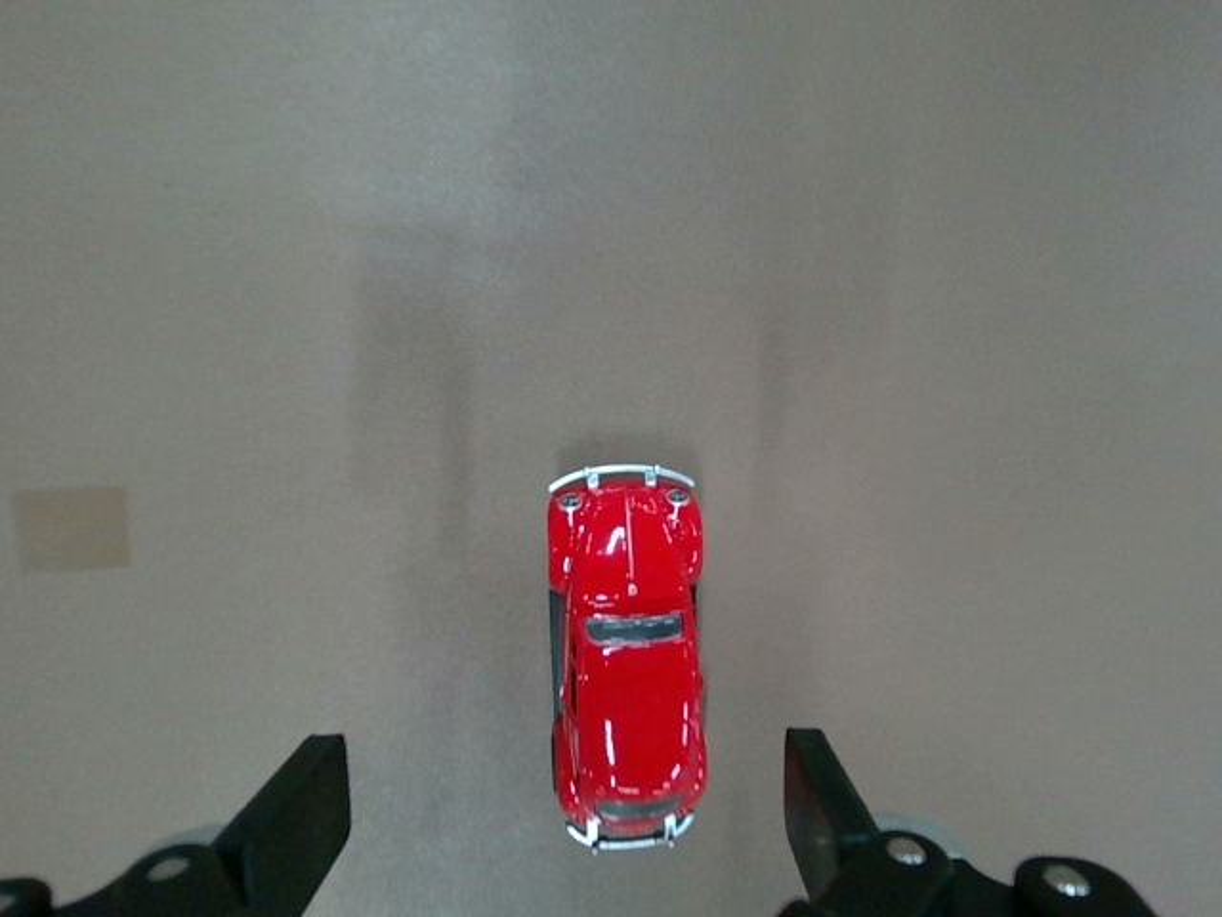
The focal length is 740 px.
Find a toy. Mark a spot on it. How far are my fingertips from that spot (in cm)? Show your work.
Where the fingertips would meet: at (570, 746), depth ≈ 16.4 cm
Toy: at (629, 652), depth ≈ 19.9 cm
Forward = object depth − fingertip depth = 19.9 − 16.4 = 3.5 cm
Right of the fingertips ≈ 1.4 cm
Down from the fingertips ≈ -1.2 cm
Total distance = √(forward² + right² + down²) = √(3.5² + 1.4² + (-1.2)²) = 4.0 cm
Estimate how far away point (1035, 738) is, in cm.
25.3
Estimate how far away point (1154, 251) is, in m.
0.246
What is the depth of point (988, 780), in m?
0.252
